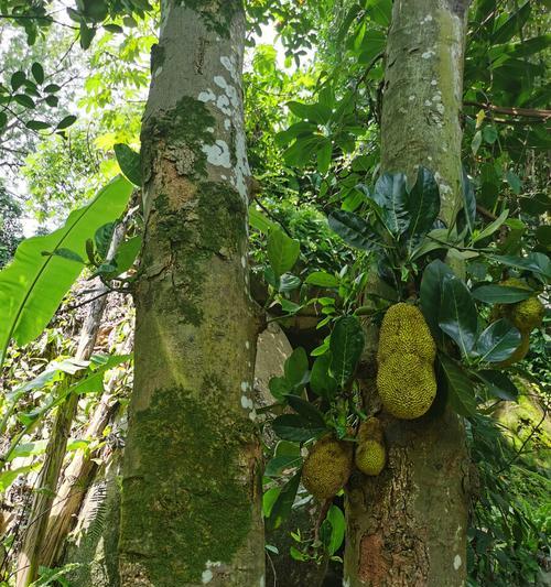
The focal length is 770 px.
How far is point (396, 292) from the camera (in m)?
1.875
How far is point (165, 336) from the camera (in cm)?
155.0
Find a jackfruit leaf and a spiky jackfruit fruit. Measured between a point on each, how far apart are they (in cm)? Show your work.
Jackfruit leaf: pixel (433, 294), depth ≈ 174.0 cm
Spiky jackfruit fruit: pixel (406, 362), depth ≈ 168.5 cm
Difference across the image ≈ 16.6 cm
Depth difference = 174.0 − 168.5 = 5.5 cm
Straight-line distance = √(difference across the image² + depth difference²) = √(16.6² + 5.5²) = 17.5 cm
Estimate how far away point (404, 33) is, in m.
2.177
